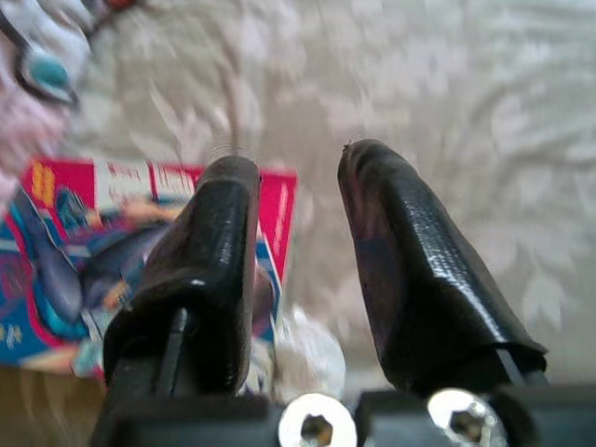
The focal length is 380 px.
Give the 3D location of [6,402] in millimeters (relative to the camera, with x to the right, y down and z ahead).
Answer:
(-184, 116, 236)

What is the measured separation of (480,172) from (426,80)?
0.302ft

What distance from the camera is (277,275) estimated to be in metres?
0.234

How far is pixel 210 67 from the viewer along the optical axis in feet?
1.081

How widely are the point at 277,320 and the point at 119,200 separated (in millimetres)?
146

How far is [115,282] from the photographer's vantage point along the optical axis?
0.241m

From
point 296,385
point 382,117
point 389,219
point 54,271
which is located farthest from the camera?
point 382,117

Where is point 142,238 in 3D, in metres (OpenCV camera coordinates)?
(-0.105, 0.013, 0.253)

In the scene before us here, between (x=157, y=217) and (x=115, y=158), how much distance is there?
0.246 feet

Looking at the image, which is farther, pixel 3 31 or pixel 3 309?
pixel 3 31

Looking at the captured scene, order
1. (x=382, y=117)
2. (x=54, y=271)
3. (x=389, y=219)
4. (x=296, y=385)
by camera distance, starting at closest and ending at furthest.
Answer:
(x=389, y=219) < (x=296, y=385) < (x=54, y=271) < (x=382, y=117)

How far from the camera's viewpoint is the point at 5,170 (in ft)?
0.937

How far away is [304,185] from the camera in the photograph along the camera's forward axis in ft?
0.886

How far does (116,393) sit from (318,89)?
28.6 centimetres

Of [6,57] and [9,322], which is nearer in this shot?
[9,322]

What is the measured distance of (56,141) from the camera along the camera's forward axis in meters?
0.303

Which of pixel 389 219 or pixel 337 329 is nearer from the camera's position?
pixel 389 219

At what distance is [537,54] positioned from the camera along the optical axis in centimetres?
29.7

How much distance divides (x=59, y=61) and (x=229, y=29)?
0.495 feet

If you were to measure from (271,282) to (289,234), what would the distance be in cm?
3.5

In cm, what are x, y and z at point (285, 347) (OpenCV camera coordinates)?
(-0.6, 7.5, 21.6)

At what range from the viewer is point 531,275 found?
0.229m

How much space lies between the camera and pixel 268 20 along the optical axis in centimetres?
34.6
